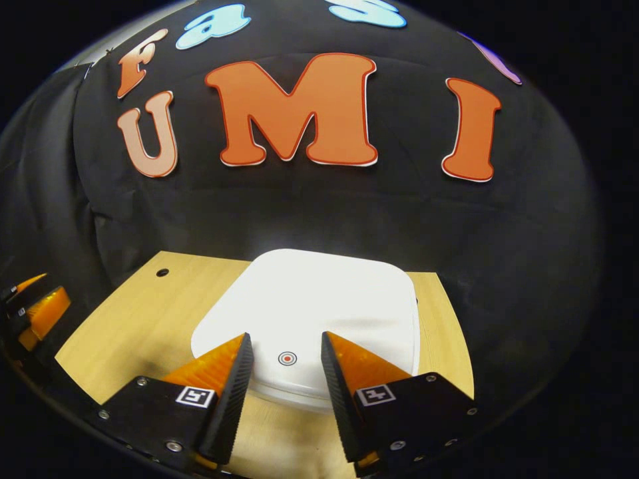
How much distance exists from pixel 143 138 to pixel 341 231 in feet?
2.080

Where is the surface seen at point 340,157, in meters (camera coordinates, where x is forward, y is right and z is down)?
(0.393, 0.047, -0.183)

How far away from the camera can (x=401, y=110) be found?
31.3 centimetres

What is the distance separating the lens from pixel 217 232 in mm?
582

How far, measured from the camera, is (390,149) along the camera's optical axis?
0.373 m

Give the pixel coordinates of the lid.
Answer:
[321,299]

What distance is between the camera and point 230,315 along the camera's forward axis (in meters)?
0.177

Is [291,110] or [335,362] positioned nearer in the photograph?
[335,362]

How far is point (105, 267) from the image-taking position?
1.649 ft

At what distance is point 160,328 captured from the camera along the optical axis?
1.283 ft

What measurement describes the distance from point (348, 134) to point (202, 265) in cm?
62.8

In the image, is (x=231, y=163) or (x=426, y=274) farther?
(x=426, y=274)

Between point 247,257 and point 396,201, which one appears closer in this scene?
point 396,201

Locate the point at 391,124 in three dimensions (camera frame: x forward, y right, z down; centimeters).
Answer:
(33.7, 14.8, -24.7)

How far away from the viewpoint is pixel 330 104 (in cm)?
31.8

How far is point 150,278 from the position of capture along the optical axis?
0.557m

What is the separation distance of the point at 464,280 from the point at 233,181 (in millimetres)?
758

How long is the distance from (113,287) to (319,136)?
38.18 inches
